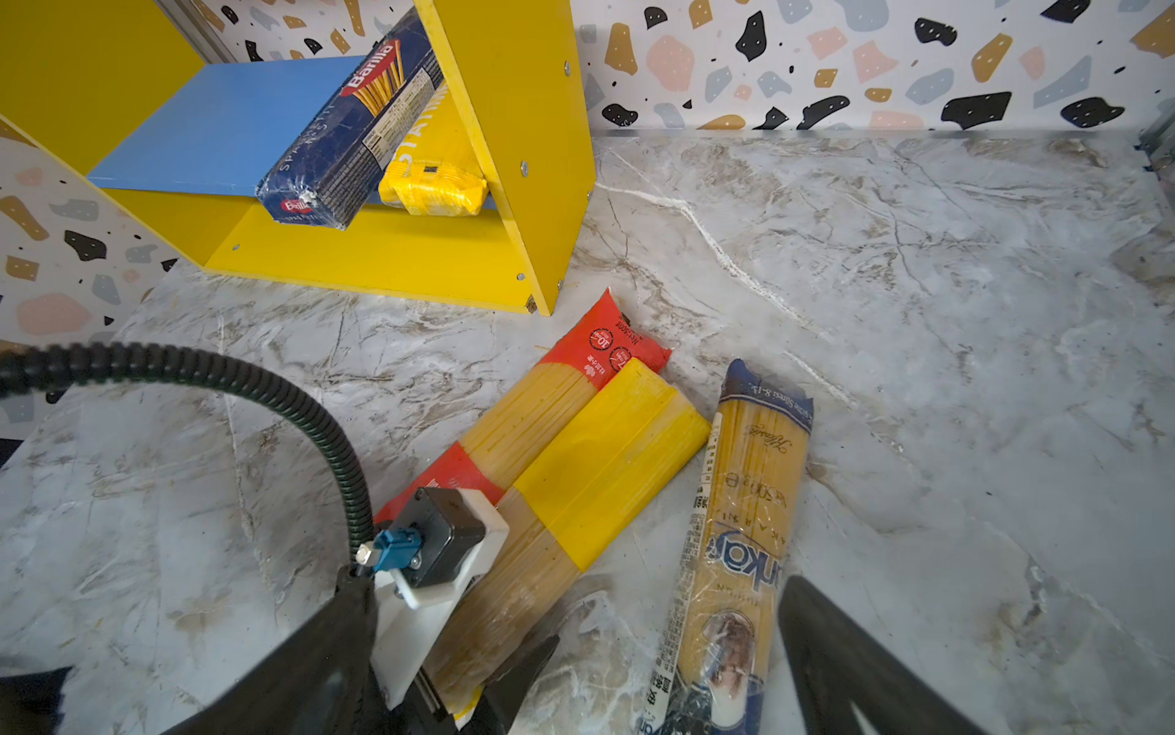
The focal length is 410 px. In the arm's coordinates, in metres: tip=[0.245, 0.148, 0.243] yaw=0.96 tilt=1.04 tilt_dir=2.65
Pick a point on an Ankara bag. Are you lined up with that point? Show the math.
Ankara bag: pixel (744, 509)
Spot straight below the gripper: (643, 623)
Gap right in the picture ~ 0.075 m
Gap up in the picture ~ 0.060 m
Picture right, in the arm's axes = (cos(yaw), sin(yaw)) = (cos(0.96), sin(0.96)) = (0.574, 0.819)
Picture up, in the arm's axes = (-sin(yaw), cos(yaw)) = (-0.819, 0.574)
Move = gap right * picture right + gap up * picture up = 0.075 * (0.574, 0.819) + 0.060 * (-0.819, 0.574) = (-0.006, 0.096) m
Goal = tip + move = (0.245, 0.148) + (-0.006, 0.096) = (0.239, 0.244) m
Distance to move = sqrt((-0.006)**2 + 0.096**2) = 0.096 m
Lined up (within 0.02 m)? 0.096 >= 0.02, so no
